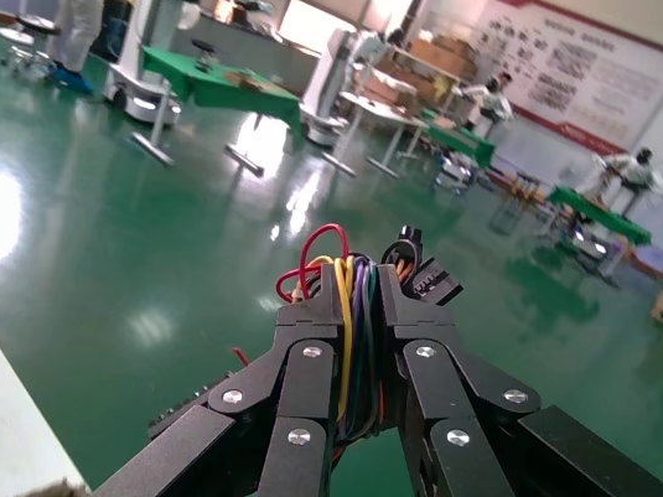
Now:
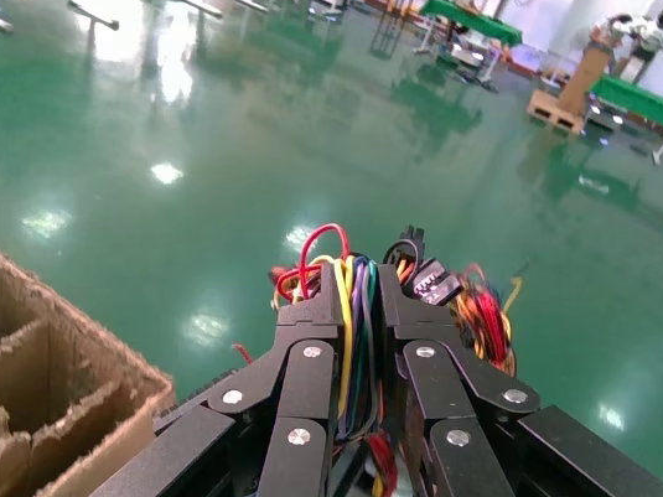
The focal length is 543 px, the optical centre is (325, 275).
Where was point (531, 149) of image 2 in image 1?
[650, 351]
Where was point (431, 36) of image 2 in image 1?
[554, 222]
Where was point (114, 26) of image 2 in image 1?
[258, 172]
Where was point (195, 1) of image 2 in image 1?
[333, 160]
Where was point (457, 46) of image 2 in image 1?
[580, 235]
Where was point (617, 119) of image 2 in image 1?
out of view
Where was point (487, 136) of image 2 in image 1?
[606, 335]
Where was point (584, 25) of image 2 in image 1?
out of view
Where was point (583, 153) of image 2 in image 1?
out of view
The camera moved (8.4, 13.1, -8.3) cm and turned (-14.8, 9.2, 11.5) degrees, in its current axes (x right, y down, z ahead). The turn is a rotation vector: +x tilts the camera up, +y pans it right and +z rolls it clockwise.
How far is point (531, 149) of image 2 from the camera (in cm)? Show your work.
Same point in image 1: (650, 351)
Lens distortion: small
With the camera's turn undone = (650, 351) rotated by (14.8, -9.2, -11.5) degrees = (538, 156)
Shift in x = 538 − 531 = 7 px, too small to triangulate
Depth by eye ≈ 472.5 cm
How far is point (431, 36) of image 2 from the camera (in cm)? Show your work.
Same point in image 1: (554, 222)
Lens distortion: small
With the camera's turn undone = (554, 222) rotated by (14.8, -9.2, -11.5) degrees = (440, 43)
Shift in x = 440 − 431 = 9 px, too small to triangulate
Depth by eye ≈ 669.6 cm
